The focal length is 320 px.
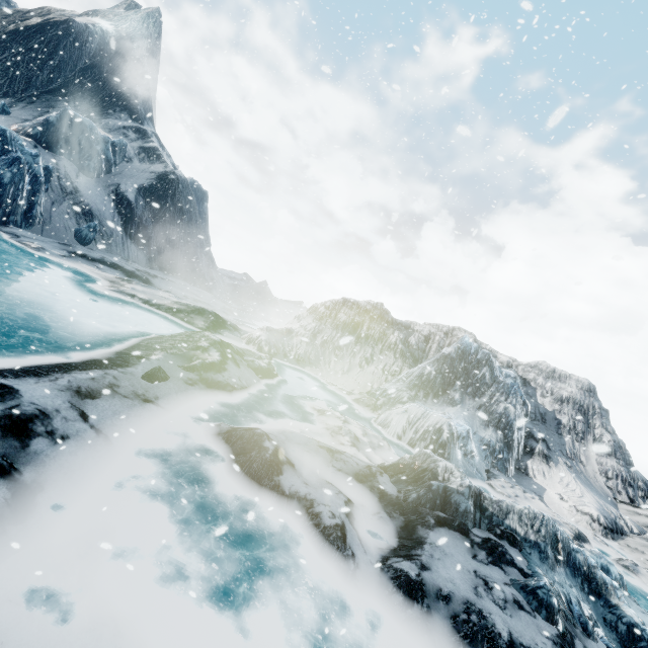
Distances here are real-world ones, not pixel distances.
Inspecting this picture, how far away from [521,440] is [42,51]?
5774cm

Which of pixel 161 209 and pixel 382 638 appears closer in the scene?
pixel 382 638

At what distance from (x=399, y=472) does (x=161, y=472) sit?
16.7 ft

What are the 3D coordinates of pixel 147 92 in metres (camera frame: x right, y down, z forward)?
(-23.57, -30.86, 43.22)

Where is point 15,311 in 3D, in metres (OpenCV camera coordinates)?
(-8.33, -0.34, 8.75)

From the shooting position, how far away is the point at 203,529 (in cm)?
437

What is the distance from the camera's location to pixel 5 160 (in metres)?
20.7

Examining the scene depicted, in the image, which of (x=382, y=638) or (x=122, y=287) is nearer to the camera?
(x=382, y=638)

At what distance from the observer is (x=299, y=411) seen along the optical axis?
10.4 meters

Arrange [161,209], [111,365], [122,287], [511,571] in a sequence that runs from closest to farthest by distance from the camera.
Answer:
[511,571] < [111,365] < [122,287] < [161,209]

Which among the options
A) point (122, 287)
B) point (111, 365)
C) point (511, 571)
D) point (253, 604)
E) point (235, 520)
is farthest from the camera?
point (122, 287)

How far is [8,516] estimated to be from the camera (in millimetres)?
3193

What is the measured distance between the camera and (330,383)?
51.9 ft

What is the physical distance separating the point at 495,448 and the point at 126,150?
41306 mm

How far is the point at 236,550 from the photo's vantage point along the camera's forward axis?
4273mm

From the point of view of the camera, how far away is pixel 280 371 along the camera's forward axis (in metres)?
14.7

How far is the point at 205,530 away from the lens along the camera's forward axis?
437 centimetres

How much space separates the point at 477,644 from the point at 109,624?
13.4 feet

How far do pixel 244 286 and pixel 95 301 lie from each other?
3513cm

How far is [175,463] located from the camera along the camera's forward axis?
5336 millimetres

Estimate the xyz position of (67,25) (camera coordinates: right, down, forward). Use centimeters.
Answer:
(-3042, -3535, 3841)

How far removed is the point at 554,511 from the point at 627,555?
1987mm

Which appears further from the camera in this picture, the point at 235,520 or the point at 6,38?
the point at 6,38
